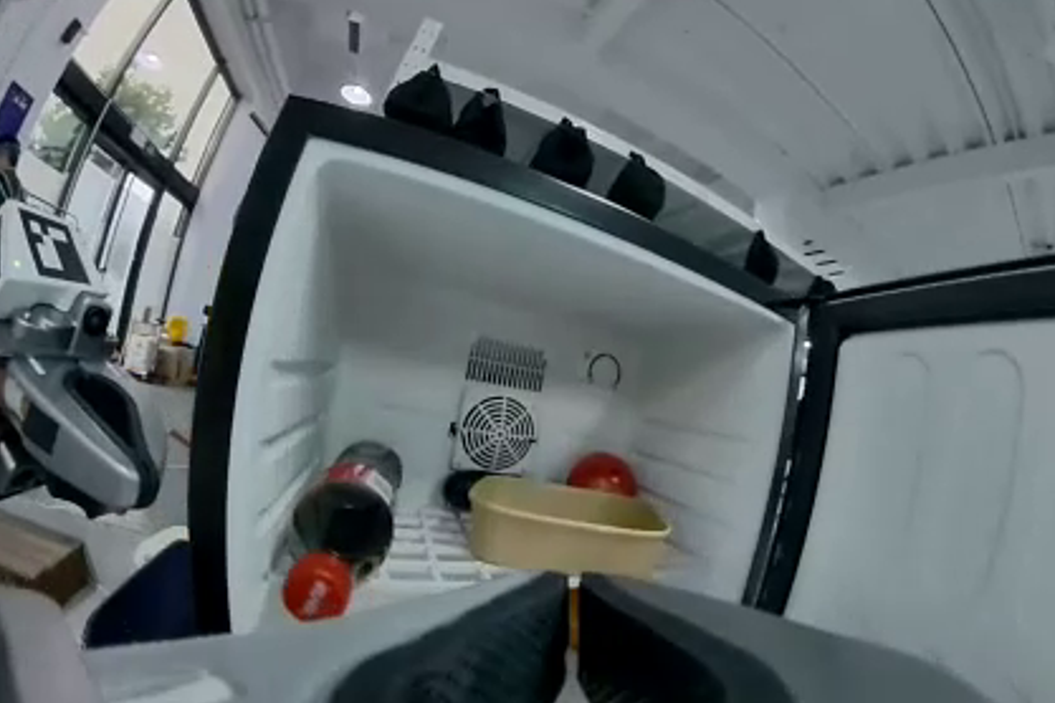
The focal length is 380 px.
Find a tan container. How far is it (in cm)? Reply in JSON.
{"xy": [567, 524], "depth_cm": 26.9}
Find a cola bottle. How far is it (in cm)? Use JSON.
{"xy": [342, 514], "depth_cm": 18.3}
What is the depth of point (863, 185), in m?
2.031
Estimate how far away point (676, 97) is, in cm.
175.7
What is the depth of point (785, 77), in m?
1.502
